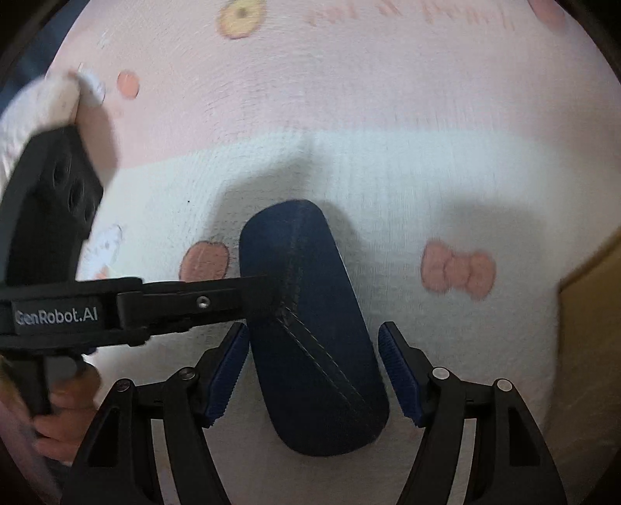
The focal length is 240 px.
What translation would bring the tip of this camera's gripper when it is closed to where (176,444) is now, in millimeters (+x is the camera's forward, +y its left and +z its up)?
(-88, 36, -12)

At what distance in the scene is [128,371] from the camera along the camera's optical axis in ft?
0.559

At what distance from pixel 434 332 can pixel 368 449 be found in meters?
0.082

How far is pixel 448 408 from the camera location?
0.179 feet

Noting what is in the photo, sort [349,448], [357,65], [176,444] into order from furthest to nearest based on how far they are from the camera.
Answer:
[357,65]
[349,448]
[176,444]

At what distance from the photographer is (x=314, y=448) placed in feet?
0.320

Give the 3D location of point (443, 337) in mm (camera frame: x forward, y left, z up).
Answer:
(121, -80, -46)

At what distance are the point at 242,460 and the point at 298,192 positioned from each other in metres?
0.206

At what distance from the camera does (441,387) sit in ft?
0.213

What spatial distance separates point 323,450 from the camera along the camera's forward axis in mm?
97

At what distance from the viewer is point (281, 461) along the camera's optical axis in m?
0.118

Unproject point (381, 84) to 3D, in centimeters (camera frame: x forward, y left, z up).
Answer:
(15.7, -6.2, 15.1)

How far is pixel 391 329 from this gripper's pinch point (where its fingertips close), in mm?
46

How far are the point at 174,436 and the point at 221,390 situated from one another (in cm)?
3.2

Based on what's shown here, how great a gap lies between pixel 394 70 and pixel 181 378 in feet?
0.855

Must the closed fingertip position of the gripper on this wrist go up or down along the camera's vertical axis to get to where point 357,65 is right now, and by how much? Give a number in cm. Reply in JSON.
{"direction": "up", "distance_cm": 19.9}

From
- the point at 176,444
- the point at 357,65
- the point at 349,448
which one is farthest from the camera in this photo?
the point at 357,65

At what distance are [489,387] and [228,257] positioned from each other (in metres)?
0.170

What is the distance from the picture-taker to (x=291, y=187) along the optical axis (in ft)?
0.556

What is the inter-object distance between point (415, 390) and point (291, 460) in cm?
11.2

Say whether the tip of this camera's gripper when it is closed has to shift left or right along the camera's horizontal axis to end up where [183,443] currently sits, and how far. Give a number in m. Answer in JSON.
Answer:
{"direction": "left", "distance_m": 0.035}

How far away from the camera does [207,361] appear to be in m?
0.082

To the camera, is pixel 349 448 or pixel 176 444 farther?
pixel 349 448

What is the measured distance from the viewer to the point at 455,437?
1.69 inches

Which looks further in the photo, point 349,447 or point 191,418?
point 349,447

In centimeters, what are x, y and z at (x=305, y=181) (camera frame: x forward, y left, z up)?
(16.9, 0.2, 5.8)

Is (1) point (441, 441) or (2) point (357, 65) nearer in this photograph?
(1) point (441, 441)
